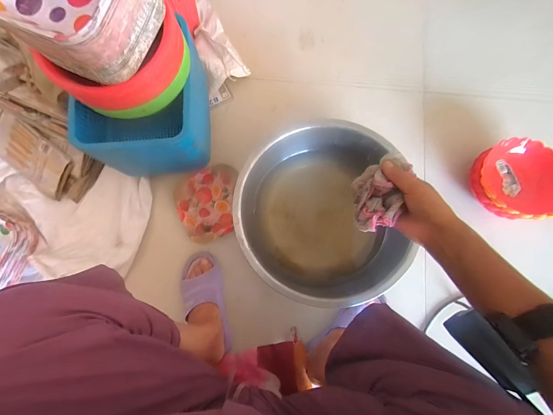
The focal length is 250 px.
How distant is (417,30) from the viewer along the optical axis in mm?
810

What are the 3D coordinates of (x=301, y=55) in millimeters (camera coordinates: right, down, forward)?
(73, -452, 742)

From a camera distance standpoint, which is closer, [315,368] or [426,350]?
[426,350]

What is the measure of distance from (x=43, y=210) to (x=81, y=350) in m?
0.59

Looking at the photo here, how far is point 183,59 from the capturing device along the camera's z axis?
45.5 centimetres

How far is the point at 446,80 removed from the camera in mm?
789

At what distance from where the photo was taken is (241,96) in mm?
727

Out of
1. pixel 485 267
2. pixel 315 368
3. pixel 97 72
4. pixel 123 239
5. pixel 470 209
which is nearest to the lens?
pixel 485 267

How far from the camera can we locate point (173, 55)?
16.67 inches

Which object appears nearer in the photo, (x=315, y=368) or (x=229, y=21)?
(x=315, y=368)

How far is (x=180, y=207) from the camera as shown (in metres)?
0.63

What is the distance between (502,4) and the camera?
2.123 feet

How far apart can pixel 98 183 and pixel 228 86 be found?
441mm

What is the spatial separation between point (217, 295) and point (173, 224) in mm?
220

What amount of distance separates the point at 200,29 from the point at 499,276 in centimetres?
89.7

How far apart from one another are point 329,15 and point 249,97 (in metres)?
0.38

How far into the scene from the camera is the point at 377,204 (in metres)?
0.37

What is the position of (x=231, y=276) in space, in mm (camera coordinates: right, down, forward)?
(-111, 171, 619)

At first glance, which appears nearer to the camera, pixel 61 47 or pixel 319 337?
pixel 61 47

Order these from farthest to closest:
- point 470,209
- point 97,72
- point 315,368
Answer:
point 470,209 > point 315,368 > point 97,72

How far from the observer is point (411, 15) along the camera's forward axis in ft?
2.75

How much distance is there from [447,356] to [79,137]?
65.5 cm

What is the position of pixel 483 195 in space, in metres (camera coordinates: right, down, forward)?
(0.545, -0.031, 0.658)
